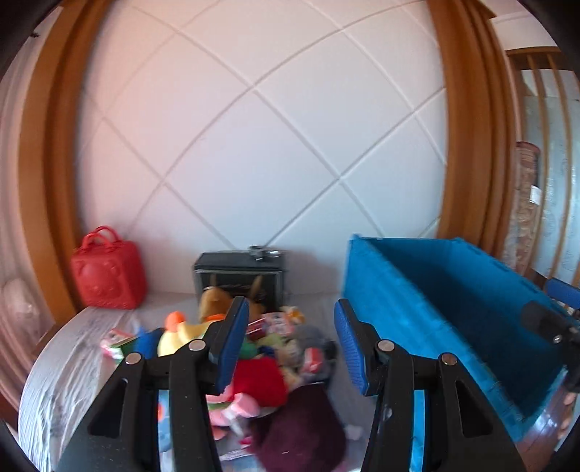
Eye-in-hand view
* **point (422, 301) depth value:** 26.8 centimetres
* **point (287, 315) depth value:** 62.1 centimetres
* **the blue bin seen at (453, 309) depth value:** 54.4 centimetres
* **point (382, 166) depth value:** 68.7 centimetres
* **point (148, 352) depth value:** 35.9 centimetres
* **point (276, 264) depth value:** 65.4 centimetres
